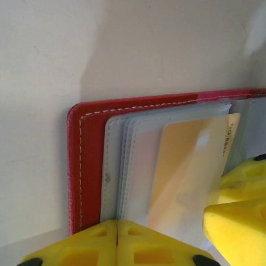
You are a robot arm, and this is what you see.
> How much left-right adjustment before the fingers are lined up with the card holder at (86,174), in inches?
0.4 in to the left
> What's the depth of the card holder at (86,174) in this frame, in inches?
about 3.1 in
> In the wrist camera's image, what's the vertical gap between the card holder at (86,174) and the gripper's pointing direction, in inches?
1.1 in up
